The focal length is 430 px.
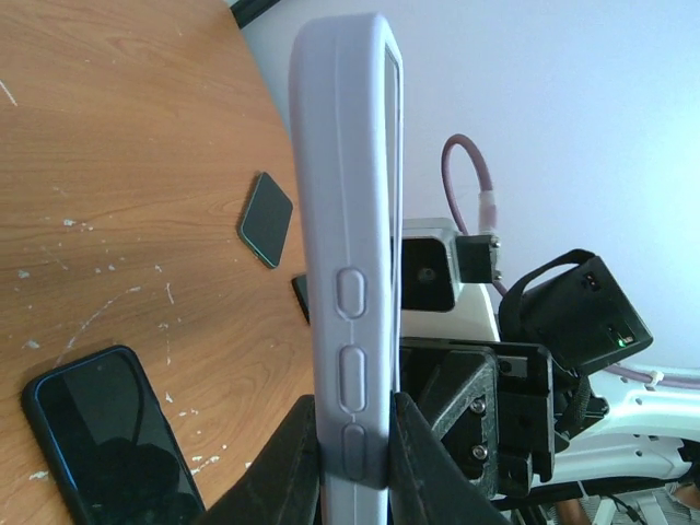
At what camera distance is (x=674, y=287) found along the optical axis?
651 millimetres

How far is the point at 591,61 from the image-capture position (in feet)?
2.091

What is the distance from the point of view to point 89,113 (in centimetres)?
37.0

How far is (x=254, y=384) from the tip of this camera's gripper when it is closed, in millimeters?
352

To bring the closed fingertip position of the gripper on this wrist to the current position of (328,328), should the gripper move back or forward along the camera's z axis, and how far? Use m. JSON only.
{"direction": "back", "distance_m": 0.031}

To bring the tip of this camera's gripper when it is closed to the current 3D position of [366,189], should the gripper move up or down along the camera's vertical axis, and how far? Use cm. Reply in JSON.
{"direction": "up", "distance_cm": 4.5}

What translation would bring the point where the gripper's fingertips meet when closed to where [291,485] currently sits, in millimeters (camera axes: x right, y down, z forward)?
(-9, -5, -37)

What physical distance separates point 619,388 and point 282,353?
1.074 feet

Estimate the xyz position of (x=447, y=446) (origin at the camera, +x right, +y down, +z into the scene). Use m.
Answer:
(0.045, 0.081, 0.188)

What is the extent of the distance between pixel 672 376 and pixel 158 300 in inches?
17.34

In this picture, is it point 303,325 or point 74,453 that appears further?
point 303,325

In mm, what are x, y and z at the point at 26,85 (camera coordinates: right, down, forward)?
(-245, -137, 325)

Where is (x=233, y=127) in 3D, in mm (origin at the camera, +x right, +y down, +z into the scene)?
(-158, -190, 595)

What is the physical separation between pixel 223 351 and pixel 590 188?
1.952 ft

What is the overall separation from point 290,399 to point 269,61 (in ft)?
2.069

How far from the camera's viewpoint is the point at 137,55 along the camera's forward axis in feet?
1.519

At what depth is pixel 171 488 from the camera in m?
0.289

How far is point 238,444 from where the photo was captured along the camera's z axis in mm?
375

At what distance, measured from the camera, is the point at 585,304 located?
0.241m

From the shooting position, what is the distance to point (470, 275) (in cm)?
20.2

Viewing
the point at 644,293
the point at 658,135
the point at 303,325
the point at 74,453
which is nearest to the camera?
the point at 74,453

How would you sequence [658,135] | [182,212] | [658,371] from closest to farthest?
1. [658,371]
2. [182,212]
3. [658,135]

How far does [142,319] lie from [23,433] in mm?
114

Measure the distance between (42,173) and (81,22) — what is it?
0.194m

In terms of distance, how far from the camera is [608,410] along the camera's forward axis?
318 millimetres

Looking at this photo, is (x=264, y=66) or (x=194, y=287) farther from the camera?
(x=264, y=66)

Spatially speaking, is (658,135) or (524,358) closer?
(524,358)
